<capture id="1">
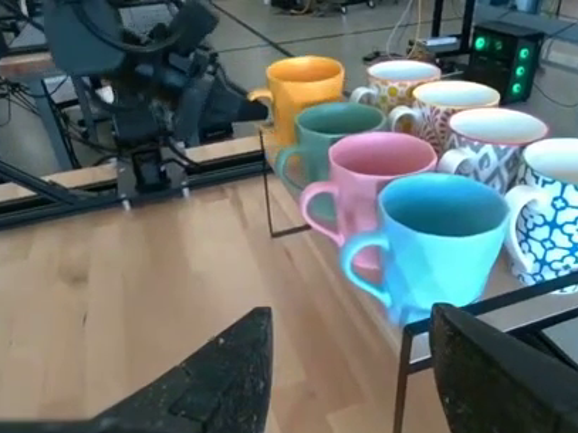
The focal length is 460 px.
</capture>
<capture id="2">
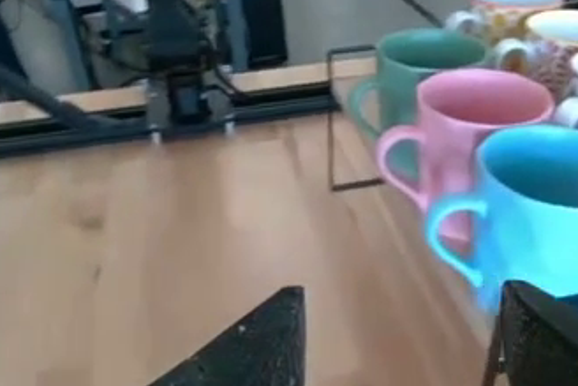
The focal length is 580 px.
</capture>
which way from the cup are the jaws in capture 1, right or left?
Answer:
left
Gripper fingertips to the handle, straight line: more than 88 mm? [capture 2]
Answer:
yes
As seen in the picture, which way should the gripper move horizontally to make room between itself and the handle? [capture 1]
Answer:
left
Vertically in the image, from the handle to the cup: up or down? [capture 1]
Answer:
up
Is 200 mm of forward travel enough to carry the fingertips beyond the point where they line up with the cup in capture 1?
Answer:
no
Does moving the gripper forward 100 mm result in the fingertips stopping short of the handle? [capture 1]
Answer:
yes
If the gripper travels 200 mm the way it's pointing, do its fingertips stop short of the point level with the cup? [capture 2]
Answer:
yes
